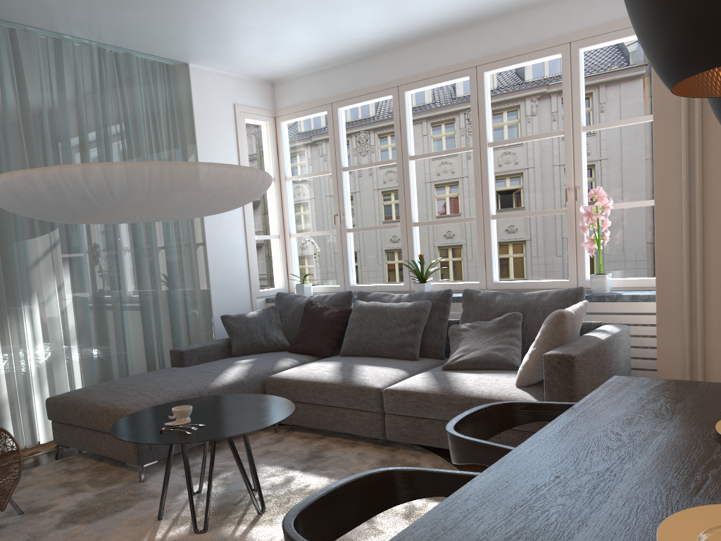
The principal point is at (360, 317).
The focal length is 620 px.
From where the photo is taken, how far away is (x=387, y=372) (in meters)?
3.85

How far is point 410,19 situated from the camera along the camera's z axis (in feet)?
14.5

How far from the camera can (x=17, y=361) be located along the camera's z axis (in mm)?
4011

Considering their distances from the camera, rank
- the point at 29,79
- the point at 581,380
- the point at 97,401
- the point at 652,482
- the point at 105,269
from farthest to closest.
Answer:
the point at 105,269 > the point at 29,79 > the point at 97,401 > the point at 581,380 > the point at 652,482

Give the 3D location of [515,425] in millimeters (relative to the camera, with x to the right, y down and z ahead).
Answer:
(510, 356, 2056)

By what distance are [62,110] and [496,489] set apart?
13.5 ft

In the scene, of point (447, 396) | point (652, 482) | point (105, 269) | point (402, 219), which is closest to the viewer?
point (652, 482)

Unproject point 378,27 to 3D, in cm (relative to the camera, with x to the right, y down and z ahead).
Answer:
(13, -210, 452)

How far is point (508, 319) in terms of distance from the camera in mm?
3847

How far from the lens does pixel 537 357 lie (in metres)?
3.19

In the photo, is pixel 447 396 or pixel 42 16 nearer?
pixel 447 396

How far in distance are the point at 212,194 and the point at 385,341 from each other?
1.74 meters

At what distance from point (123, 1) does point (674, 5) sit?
12.5ft

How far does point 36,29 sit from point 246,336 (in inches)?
98.7

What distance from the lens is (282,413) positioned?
2895 millimetres

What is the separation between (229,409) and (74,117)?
2585 millimetres

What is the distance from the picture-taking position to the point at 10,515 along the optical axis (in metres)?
3.10

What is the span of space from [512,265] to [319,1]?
192ft

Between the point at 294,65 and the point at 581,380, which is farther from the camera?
the point at 294,65

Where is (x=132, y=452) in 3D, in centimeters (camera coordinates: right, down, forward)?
(-127, 75, 345)

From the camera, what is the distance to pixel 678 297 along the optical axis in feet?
10.2

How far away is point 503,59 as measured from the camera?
14.6 feet

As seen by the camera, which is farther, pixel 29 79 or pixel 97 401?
pixel 29 79
